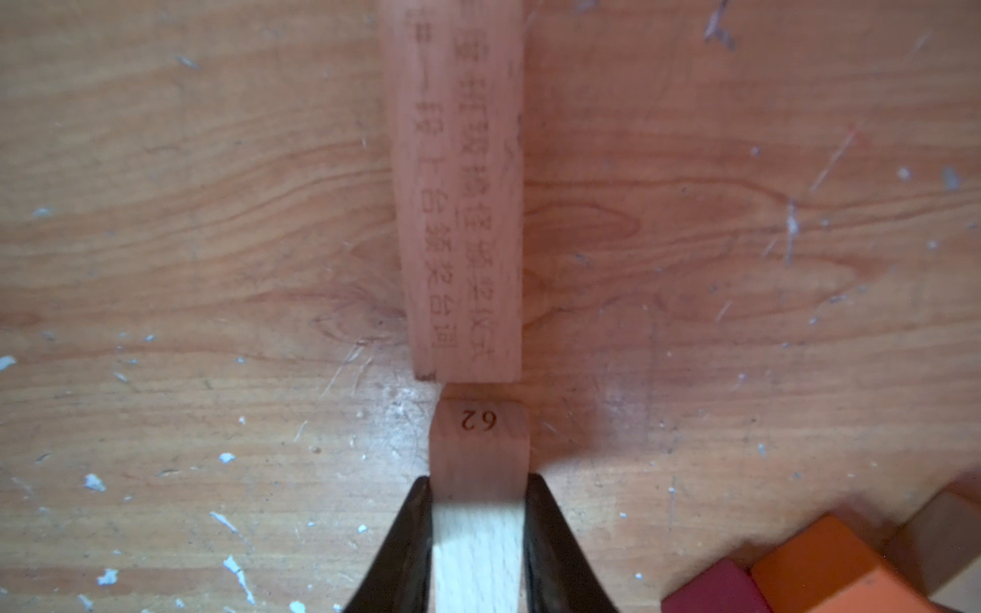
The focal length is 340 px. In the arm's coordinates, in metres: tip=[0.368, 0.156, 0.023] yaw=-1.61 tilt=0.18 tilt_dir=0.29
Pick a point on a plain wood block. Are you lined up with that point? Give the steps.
Plain wood block: pixel (481, 451)
Where the gripper would land: (483, 495)
Offset right in the image ≈ -0.001 m
Offset up in the image ≈ 0.021 m
Image right, in the arm's axes = (cos(yaw), sin(yaw)) = (cos(-1.61), sin(-1.61)) = (-0.039, -0.999)
Image up, in the arm's axes = (-sin(yaw), cos(yaw)) = (0.999, -0.039)
Move = offset right × image right + offset up × image up = -0.001 × (-0.039, -0.999) + 0.021 × (0.999, -0.039) = (0.021, 0.000) m
New position = tip + move = (0.368, 0.156) + (0.021, 0.000) = (0.389, 0.156) m
Length of the move = √(0.021² + 0.000²) = 0.021 m
Lined up (within 0.02 m)? 0.021 ≥ 0.02, so no
